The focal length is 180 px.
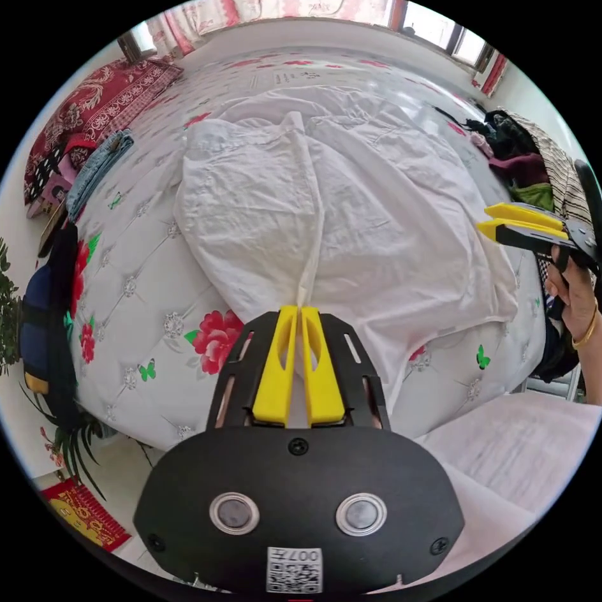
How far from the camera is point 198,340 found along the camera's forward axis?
0.209 m

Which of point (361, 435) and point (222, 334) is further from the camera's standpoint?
point (222, 334)

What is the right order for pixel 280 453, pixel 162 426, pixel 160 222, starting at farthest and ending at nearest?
pixel 160 222, pixel 162 426, pixel 280 453

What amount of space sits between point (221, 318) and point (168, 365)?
4.32 inches

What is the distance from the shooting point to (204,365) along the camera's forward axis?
7.96 inches

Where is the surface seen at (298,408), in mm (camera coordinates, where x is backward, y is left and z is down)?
(-190, 4, 127)

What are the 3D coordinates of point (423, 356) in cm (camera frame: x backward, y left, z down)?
(-19.5, -16.1, 7.2)

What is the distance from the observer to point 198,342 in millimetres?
208

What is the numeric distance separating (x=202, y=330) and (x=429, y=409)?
0.326 meters

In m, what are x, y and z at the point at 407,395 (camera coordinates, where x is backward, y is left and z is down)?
(-0.186, -0.136, 0.119)

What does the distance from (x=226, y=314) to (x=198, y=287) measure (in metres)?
0.057

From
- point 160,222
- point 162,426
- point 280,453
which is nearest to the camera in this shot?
point 280,453

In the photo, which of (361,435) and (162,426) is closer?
(361,435)

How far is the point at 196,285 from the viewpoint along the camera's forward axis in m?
0.222

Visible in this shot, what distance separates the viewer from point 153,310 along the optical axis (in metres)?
0.217

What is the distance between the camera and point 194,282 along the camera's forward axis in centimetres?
22.2

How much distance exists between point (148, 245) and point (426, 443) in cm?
54.0

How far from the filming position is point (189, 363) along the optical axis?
0.664 feet

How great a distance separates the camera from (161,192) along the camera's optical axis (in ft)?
0.828

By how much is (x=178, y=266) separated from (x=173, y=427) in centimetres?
23.9

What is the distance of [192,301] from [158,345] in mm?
88

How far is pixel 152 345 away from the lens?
207 mm
